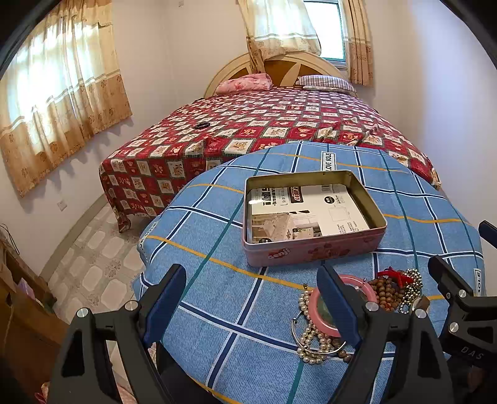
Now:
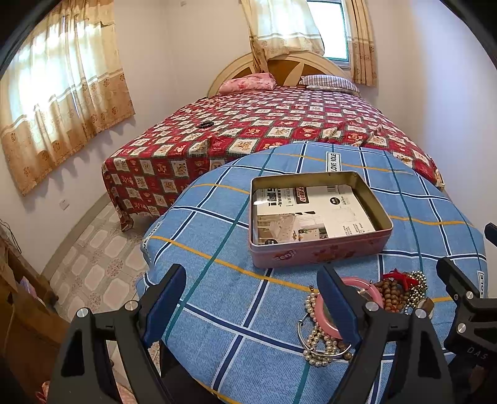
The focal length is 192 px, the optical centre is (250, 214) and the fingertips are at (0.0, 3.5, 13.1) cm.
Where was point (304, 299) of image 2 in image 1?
[298, 297]
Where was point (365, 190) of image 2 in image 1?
[359, 189]
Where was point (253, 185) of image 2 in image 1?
[248, 185]
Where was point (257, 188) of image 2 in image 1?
[252, 187]
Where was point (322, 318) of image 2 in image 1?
[315, 315]
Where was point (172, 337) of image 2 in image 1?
[167, 334]
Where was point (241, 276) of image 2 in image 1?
[235, 274]
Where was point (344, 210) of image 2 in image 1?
[338, 209]
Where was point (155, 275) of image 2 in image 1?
[150, 275]
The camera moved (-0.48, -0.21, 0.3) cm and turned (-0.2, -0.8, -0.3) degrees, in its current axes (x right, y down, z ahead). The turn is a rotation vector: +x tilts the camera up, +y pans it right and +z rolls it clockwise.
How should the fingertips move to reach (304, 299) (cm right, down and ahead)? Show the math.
Same point in image 1: (298, 297)
Lens distortion: too large to triangulate
Depth: about 20.9 cm
Right of the camera: about 6.5 cm
Down from the camera: about 10.4 cm
From the fingertips = (right, down, depth) - fingertips = (6.5, 10.4, 20.9) - (0.0, 3.5, 13.1) = (6.5, 6.9, 7.8) cm
Would the fingertips close on that exact spot? no
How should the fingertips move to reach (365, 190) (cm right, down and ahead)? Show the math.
Same point in image 1: (359, 189)
Lens distortion: too large to triangulate
Depth: about 28.9 cm
Right of the camera: about 19.9 cm
Down from the camera: about -4.0 cm
From the fingertips = (right, down, depth) - fingertips = (19.9, -4.0, 28.9) - (0.0, 3.5, 13.1) = (19.9, -7.5, 15.8) cm
Would the fingertips close on that exact spot? no
